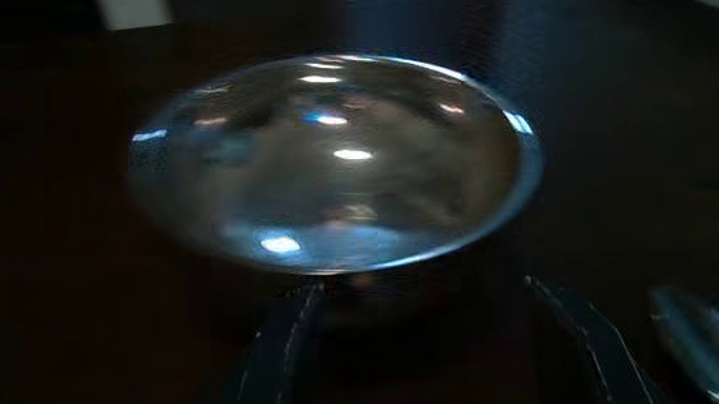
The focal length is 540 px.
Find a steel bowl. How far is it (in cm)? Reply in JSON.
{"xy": [332, 163], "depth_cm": 26.4}
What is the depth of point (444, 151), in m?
0.26
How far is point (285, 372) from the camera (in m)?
0.08
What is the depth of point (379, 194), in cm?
25.6
